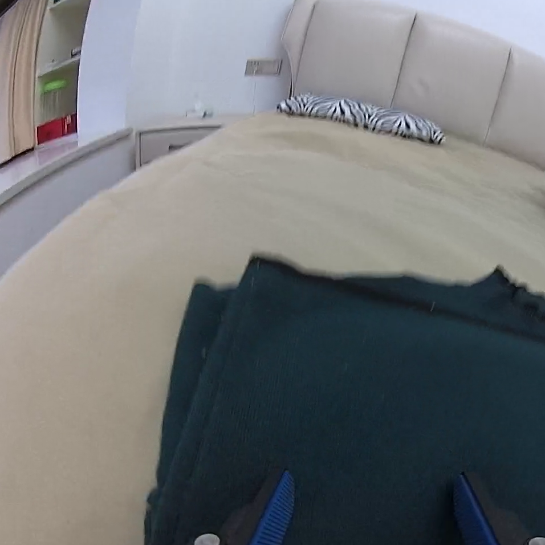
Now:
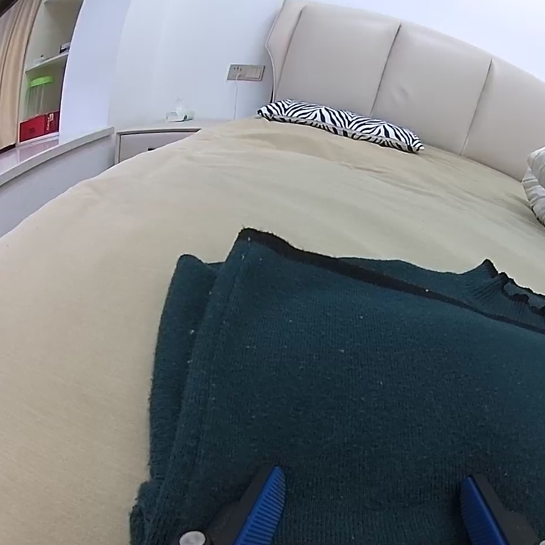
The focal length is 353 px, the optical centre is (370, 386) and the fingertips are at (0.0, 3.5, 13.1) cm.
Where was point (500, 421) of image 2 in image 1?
[498, 433]
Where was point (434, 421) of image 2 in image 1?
[433, 432]
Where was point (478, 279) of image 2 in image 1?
[487, 289]
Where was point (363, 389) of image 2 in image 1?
[366, 401]
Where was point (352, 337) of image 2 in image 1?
[356, 353]
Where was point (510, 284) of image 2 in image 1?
[520, 293]
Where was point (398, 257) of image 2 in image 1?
[409, 266]
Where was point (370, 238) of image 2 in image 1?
[381, 247]
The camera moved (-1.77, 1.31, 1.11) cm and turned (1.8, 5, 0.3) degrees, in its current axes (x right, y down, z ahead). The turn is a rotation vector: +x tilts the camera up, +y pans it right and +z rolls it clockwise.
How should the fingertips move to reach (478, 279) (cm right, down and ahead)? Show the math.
Same point in image 1: (487, 289)
Lens distortion: small
With the camera's turn undone = (487, 289) rotated by (-1.8, -5, -0.3) degrees = (452, 303)
Parallax in x = 452 - 478 = -26 px
Pixels from centre = 452 - 370 = 82 px
Depth = (focal length * move right - pixels from centre * move ahead) / parallax = (353 * (-1.77) - 82 * 1.11) / (-26) = (-624.81 - 91.02) / (-26) = -715.83 / (-26) = 27.5 cm
Right of the camera: about 9.0 cm
Down from the camera: about -8.9 cm
From the fingertips = (right, down, depth) - fingertips = (9.0, -8.9, 27.5) - (0.0, 3.5, 13.1) = (9.0, -12.4, 14.4) cm
Between the fingers? no
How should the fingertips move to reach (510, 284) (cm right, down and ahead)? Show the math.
Same point in image 1: (520, 293)
Lens distortion: large, but it has little effect on this depth
With the camera's turn undone = (520, 293) rotated by (-1.8, -5, -0.3) degrees = (483, 307)
Parallax in x = 483 - 510 = -27 px
Pixels from centre = 483 - 370 = 113 px
Depth = (focal length * move right - pixels from centre * move ahead) / parallax = (353 * (-1.77) - 113 * 1.11) / (-27) = (-624.81 - 125.43) / (-27) = -750.24 / (-27) = 27.8 cm
Right of the camera: about 12.1 cm
Down from the camera: about -8.7 cm
From the fingertips = (right, down, depth) - fingertips = (12.1, -8.7, 27.8) - (0.0, 3.5, 13.1) = (12.1, -12.2, 14.7) cm
Between the fingers? no
